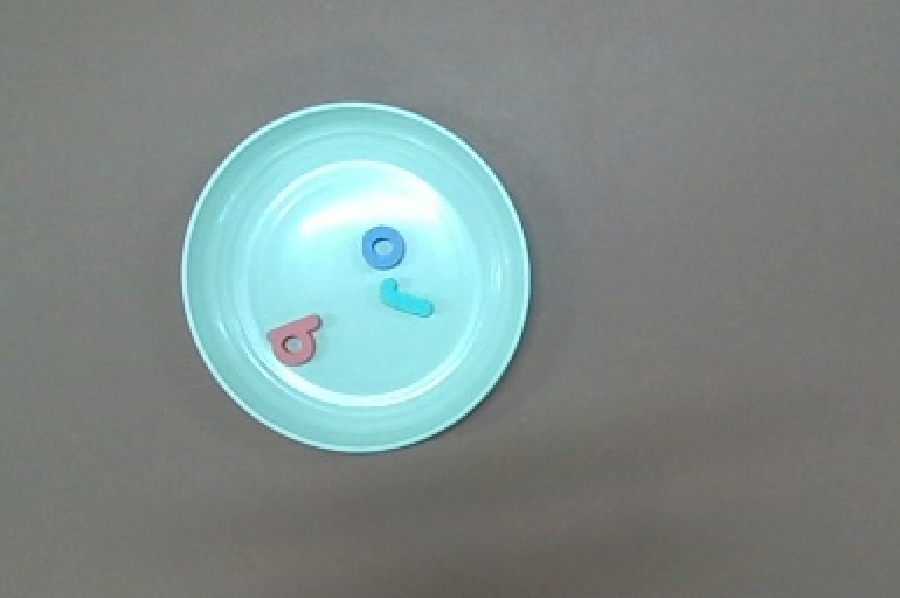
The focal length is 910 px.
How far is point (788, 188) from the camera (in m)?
0.536
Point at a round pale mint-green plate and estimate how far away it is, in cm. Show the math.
Pixel: (407, 356)
Endpoints: (232, 153), (480, 400)
Size in pixels = sqrt((480 - 232)**2 + (400 - 153)**2) = 350 px
True size ~ 19.8 cm
Distance from the camera = focal length * true size / size in pixels = 910 * 19.8 / 350 = 51.5 cm
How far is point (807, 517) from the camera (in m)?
0.560
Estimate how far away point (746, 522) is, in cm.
56.0
